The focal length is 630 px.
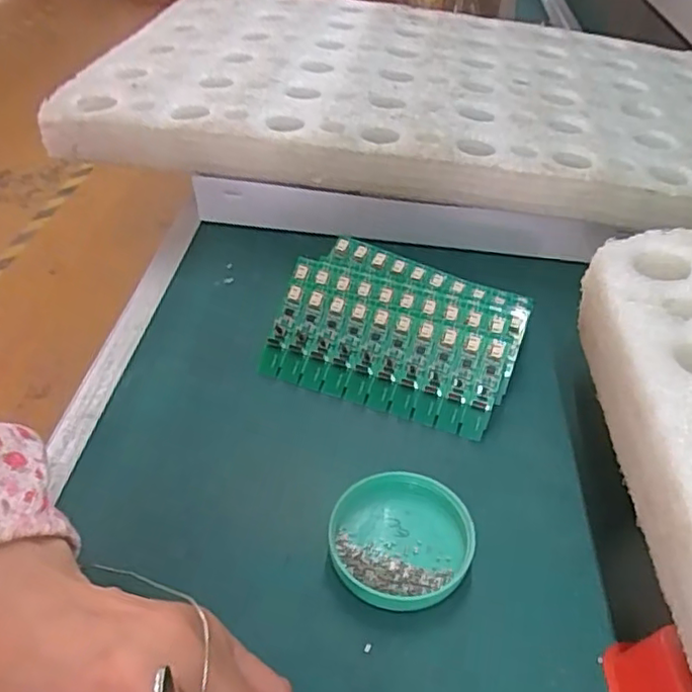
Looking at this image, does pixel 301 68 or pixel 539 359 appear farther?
pixel 301 68

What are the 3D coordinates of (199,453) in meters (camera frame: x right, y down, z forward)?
(-0.076, 0.057, 0.335)

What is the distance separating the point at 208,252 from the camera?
1.558 feet

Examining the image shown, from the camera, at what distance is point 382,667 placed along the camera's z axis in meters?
0.250

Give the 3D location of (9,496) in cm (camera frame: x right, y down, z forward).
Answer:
(-12.7, 5.8, 24.7)

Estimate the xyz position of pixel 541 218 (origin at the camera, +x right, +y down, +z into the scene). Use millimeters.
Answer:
(139, -91, 442)

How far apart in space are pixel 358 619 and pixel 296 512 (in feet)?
0.204

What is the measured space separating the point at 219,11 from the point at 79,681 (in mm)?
655

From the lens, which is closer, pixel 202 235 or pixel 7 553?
pixel 7 553

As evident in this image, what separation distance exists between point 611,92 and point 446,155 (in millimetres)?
214

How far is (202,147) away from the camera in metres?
0.454

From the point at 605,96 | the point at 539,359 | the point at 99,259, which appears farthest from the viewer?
the point at 99,259

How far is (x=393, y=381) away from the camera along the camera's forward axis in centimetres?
35.9

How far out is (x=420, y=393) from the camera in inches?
13.94

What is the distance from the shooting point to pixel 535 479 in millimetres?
322

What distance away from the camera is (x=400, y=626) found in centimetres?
26.3

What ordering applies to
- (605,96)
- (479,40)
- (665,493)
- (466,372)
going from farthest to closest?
(479,40), (605,96), (466,372), (665,493)

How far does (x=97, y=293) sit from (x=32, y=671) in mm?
1699

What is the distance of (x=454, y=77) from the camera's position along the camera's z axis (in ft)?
1.804

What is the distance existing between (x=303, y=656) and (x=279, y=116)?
370mm

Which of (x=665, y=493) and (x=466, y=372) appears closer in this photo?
(x=665, y=493)

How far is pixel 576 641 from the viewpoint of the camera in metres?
0.256

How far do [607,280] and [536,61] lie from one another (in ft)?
1.261
